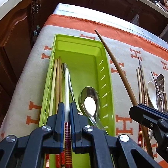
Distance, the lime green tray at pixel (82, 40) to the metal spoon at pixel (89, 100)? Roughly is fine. About 0.14 meters, straight-line.
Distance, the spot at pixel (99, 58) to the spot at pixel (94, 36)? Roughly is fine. About 0.11 meters, straight-line.
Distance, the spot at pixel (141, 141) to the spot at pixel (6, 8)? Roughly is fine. About 0.48 meters, straight-line.
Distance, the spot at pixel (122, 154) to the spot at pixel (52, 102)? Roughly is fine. About 0.16 meters, straight-line.
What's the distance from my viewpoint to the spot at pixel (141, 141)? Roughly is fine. Approximately 0.22 meters.
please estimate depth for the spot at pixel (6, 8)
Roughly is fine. The depth is 0.20 meters.
